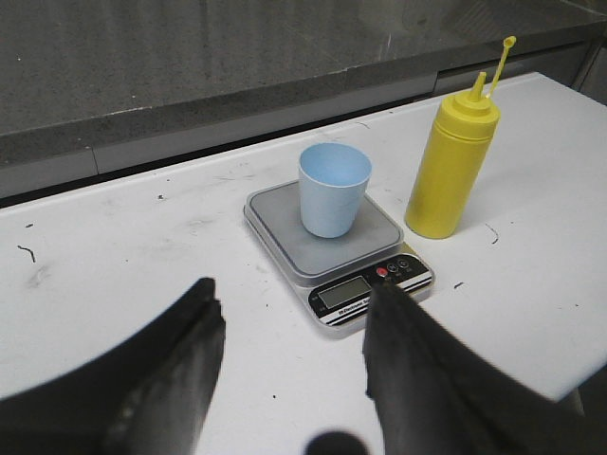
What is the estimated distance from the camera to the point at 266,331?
1.490 ft

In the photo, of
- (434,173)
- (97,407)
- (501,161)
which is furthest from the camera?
(501,161)

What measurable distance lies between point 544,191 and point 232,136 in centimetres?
45.3

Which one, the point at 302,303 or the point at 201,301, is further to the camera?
the point at 302,303

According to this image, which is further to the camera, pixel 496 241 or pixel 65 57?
pixel 65 57

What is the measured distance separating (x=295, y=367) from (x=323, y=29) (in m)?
0.61

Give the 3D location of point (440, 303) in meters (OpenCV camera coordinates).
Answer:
(0.145, 0.104, 0.496)

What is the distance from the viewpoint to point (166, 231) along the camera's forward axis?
1.800 feet

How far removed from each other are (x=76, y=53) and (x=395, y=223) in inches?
20.17

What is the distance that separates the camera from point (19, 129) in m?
0.52

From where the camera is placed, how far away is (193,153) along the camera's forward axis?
2.175ft

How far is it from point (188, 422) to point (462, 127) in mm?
436

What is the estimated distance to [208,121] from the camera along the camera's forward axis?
631mm

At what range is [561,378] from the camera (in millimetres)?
438

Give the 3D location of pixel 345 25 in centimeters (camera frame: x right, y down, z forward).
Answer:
(7.5, -32.8, 84.5)

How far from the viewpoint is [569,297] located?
0.52 meters

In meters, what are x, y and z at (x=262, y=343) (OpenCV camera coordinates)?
(-0.040, 0.130, 0.443)

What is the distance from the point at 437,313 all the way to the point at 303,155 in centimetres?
21.6

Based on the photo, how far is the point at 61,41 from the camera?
702 mm

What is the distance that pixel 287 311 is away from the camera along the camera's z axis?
473 mm

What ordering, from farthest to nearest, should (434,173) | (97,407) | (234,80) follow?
(234,80), (434,173), (97,407)

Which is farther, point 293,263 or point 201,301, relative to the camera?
point 293,263

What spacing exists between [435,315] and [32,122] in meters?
0.49
